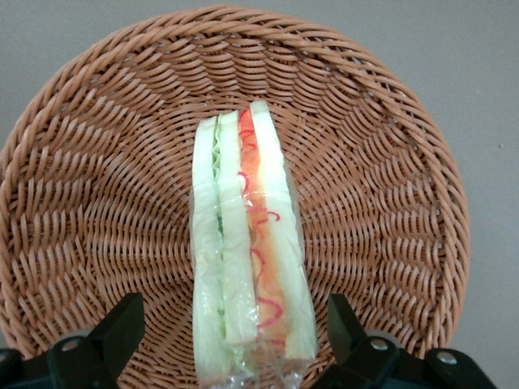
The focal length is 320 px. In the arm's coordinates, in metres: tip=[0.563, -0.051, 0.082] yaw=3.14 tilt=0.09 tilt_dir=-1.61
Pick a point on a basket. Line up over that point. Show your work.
Basket: at (98, 151)
Going straight down, the gripper lands at: (238, 299)
Error right in the image ≈ -0.100 m
Error up in the image ≈ 0.082 m
Image right, in the arm's axes = (cos(yaw), sin(yaw)) = (cos(3.14), sin(3.14)) = (-1.000, 0.002)
Image up, in the arm's axes = (-sin(yaw), cos(yaw)) = (-0.002, -1.000)
Move = error right × image right + error up × image up = -0.100 × (-1.000, 0.002) + 0.082 × (-0.002, -1.000) = (0.100, -0.082) m
Target = tip + move = (0.563, -0.051) + (0.100, -0.082) = (0.663, -0.133) m
Length of the move = √(0.100² + (-0.082)²) = 0.129 m
Lined up before moving (within 0.02 m)? 0.129 ≥ 0.02, so no
